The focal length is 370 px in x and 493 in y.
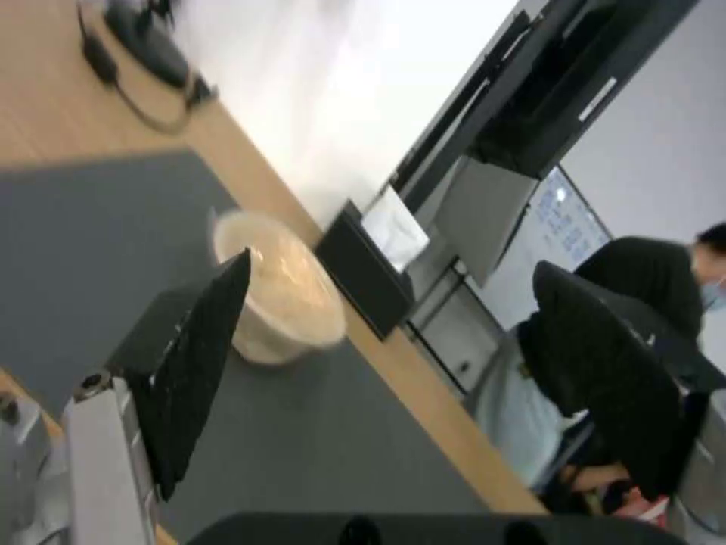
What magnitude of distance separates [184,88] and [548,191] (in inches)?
103.75

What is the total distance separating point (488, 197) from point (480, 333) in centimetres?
153.4

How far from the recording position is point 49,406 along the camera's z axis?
21.7 centimetres

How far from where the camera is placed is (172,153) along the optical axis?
494 mm

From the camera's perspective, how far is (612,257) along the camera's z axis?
1.33m

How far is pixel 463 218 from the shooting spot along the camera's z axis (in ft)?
6.84

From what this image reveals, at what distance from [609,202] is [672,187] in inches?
17.57

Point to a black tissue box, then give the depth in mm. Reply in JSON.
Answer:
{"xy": [364, 277], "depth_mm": 704}

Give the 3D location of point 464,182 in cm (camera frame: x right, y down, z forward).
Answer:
(57.0, -38.8, 205.0)

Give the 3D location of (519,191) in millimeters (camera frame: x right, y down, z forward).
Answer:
(742, -294, 1729)

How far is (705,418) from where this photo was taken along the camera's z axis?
0.07m

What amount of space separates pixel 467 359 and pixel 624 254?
2089 millimetres

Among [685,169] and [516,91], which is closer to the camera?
[516,91]

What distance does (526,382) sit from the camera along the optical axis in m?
1.40

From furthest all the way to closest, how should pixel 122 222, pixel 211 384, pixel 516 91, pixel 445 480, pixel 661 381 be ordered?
pixel 516 91, pixel 445 480, pixel 122 222, pixel 211 384, pixel 661 381

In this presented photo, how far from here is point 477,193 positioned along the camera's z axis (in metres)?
1.98

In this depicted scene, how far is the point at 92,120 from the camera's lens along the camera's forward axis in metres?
0.40

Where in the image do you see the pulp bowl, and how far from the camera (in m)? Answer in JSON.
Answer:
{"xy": [286, 291], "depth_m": 0.456}

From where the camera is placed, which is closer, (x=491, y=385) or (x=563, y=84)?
(x=563, y=84)
